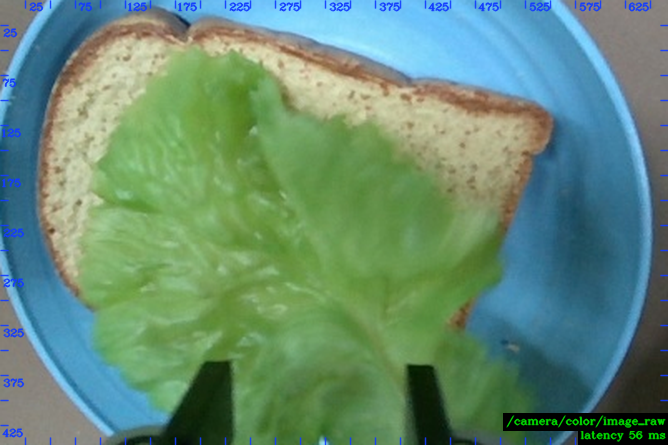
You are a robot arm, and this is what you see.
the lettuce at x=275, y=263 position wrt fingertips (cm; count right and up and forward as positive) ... [-1.3, 3.2, 1.6]
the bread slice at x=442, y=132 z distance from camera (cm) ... 17.8
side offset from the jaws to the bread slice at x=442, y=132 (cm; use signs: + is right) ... 3.3
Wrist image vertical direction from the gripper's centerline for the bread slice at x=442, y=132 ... up
